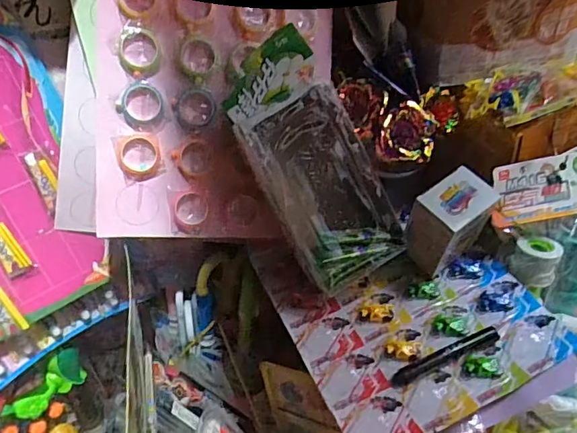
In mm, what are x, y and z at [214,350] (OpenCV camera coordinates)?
(-112, 204, 762)

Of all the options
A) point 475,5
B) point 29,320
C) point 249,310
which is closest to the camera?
point 475,5

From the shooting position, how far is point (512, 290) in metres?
0.618

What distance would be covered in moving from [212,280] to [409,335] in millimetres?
307

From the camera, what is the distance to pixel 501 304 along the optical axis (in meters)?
0.597

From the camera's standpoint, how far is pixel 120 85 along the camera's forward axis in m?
0.588

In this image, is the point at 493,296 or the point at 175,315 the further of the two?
the point at 175,315

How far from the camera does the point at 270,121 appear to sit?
1.815 ft

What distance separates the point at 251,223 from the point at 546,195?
36.7 cm

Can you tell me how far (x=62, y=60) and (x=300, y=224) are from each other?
356 millimetres

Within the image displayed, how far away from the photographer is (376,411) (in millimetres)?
539

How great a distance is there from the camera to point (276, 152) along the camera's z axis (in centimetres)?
55.9

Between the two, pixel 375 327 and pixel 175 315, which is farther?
pixel 175 315

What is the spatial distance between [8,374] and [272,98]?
1.673 ft

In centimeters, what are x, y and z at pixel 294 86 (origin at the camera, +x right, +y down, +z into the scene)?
(0.7, -14.5, 55.9)

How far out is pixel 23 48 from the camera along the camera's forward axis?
1.945 feet

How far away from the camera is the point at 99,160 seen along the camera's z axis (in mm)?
593

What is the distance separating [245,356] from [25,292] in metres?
0.319

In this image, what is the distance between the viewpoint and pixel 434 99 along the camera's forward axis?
0.645 meters

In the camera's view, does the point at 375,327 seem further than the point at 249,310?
No

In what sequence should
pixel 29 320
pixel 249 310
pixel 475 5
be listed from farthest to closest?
pixel 249 310 > pixel 29 320 > pixel 475 5

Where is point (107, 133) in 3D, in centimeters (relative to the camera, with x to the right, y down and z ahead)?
(-21.3, -9.8, 59.1)

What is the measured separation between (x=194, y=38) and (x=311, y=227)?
0.879ft
